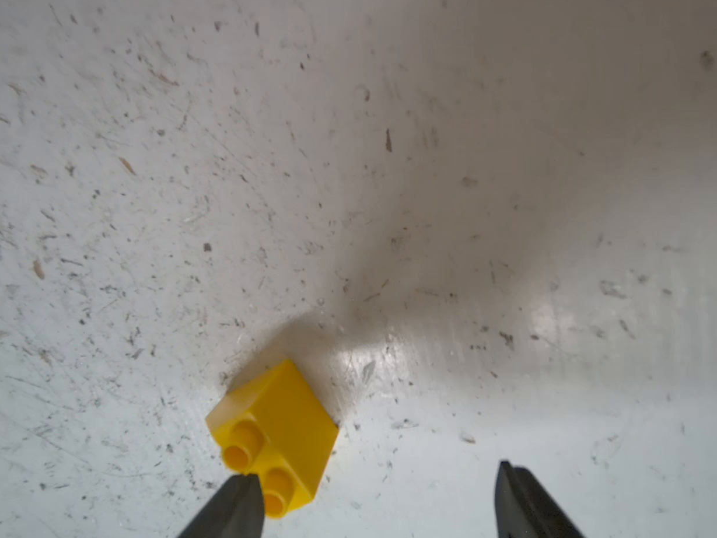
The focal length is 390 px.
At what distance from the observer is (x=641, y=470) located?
12.4 centimetres

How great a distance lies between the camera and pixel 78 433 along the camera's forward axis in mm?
163

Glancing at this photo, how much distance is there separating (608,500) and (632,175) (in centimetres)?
10.0

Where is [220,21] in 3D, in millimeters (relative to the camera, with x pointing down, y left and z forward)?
(-66, 39, 115)

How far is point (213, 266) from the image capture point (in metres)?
0.13

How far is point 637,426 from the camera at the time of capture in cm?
12.0

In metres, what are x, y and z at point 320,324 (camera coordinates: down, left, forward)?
(0.017, 0.012, 0.132)

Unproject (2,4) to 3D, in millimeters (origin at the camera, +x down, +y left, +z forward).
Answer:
(-76, 110, 126)

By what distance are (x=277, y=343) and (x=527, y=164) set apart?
0.312 ft

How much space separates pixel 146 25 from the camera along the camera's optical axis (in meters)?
0.12

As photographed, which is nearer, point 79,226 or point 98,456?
point 79,226

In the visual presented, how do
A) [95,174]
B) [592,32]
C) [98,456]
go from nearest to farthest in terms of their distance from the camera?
[592,32], [95,174], [98,456]

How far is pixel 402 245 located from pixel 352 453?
7.4 centimetres

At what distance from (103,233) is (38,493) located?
12.1cm

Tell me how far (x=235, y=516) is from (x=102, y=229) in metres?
0.10

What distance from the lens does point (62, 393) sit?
160 millimetres

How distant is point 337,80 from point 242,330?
82 millimetres

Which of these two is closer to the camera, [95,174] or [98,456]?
[95,174]

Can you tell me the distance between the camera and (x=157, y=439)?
15.6 cm

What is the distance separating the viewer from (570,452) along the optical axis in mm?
127

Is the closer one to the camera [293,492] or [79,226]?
[293,492]

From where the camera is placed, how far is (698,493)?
0.12 m

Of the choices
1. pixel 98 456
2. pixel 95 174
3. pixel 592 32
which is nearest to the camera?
pixel 592 32
